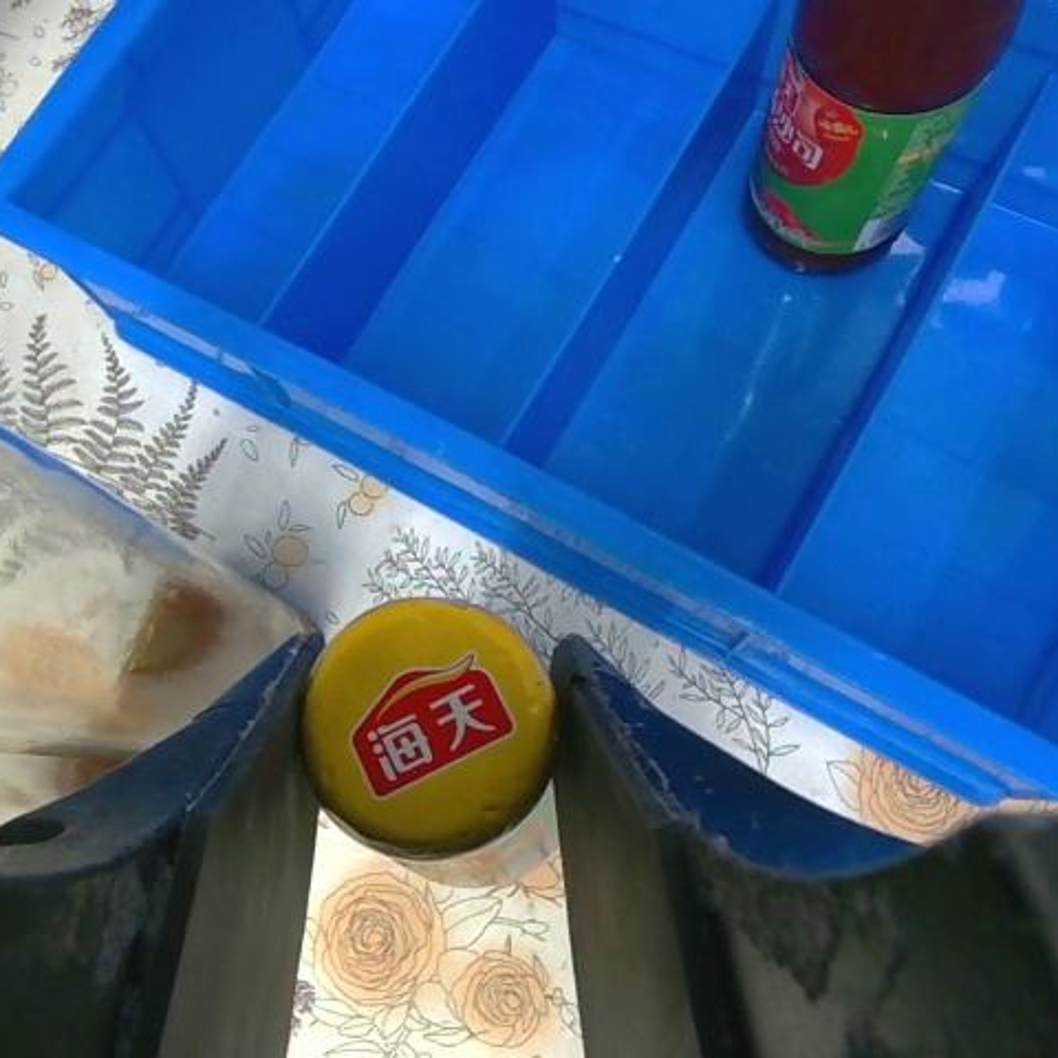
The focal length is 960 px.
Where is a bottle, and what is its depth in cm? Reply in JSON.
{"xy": [889, 65], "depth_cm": 23.1}
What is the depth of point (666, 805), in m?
0.081
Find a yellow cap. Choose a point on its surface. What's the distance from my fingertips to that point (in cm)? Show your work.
Where the fingertips would meet: at (436, 657), depth ≈ 14.9 cm
Yellow cap: at (428, 706), depth ≈ 11.7 cm
Ahead = object depth - fingertip depth = 11.7 - 14.9 = -3.2 cm
Right of the fingertips ≈ -0.1 cm
Down from the fingertips ≈ 0.2 cm
Straight-line distance = √(ahead² + right² + down²) = √((-3.2)² + (-0.1)² + 0.2²) = 3.2 cm
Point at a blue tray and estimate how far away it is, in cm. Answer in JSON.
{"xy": [948, 479], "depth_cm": 29.9}
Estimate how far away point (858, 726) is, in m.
0.277
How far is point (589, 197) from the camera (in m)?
0.342
